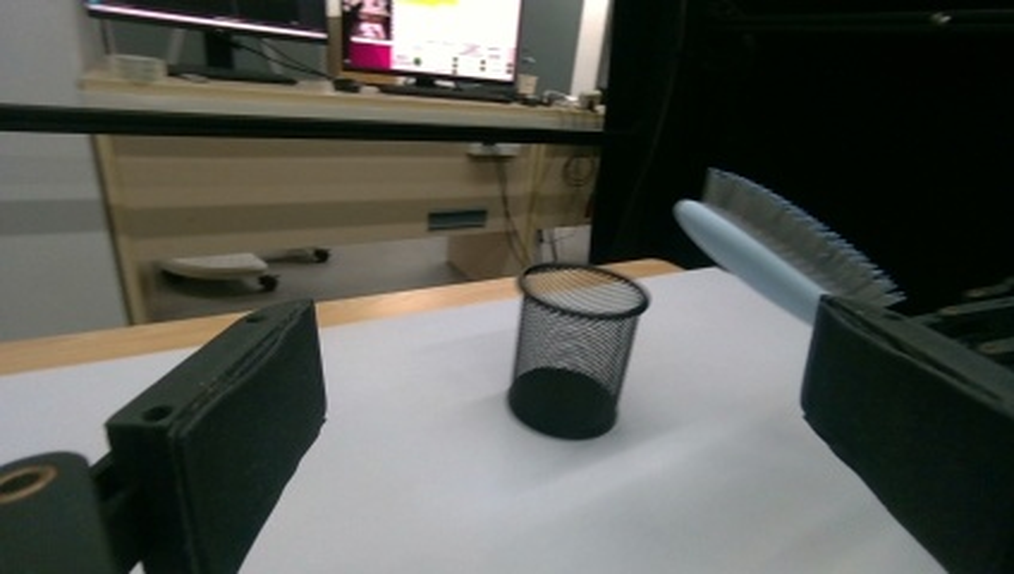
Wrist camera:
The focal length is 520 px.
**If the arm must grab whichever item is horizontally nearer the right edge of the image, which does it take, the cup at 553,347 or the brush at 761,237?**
the brush

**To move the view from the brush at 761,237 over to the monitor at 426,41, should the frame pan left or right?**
left

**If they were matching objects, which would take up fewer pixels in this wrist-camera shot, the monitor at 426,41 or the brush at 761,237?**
the monitor

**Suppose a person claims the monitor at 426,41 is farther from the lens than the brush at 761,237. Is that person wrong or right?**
right

